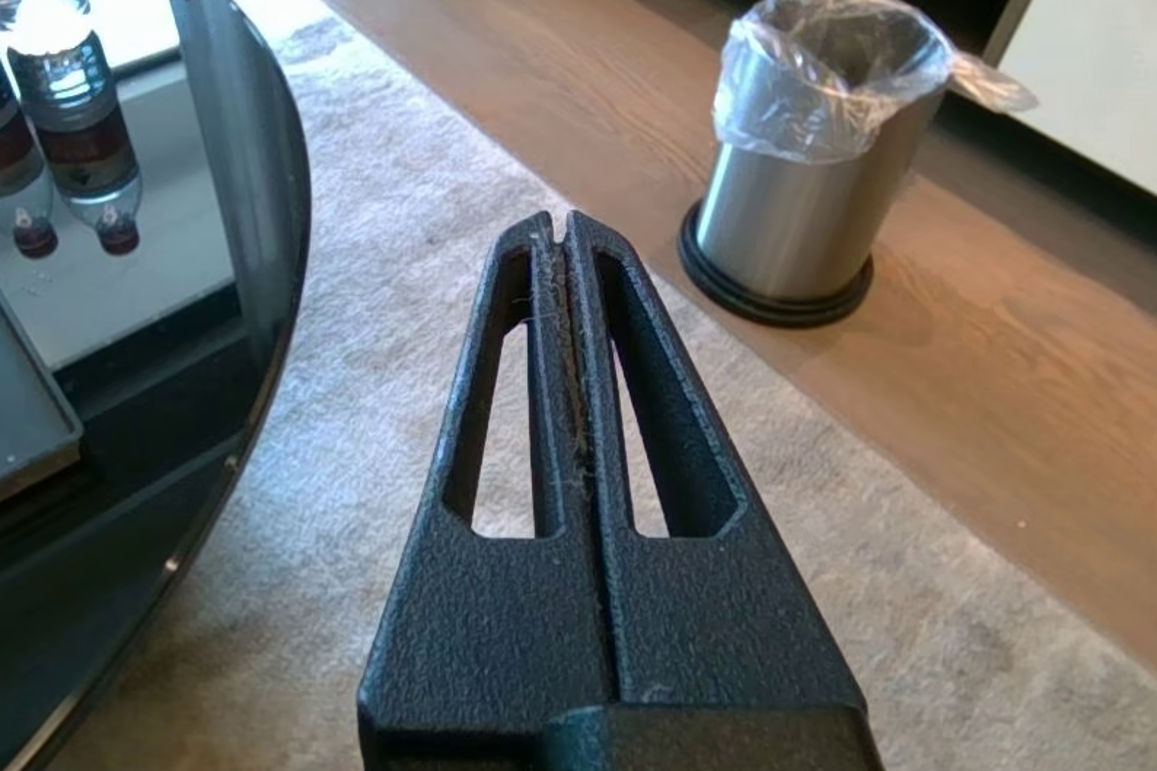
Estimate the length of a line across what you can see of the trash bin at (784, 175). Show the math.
Real span ≈ 36.9 cm
Endpoints: (692, 281), (924, 15)
Apparent span = sqrt((924 - 692)^2 + (281 - 15)^2) = 353 px
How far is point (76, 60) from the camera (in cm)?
61.6
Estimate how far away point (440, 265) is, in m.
1.129
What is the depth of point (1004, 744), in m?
0.792
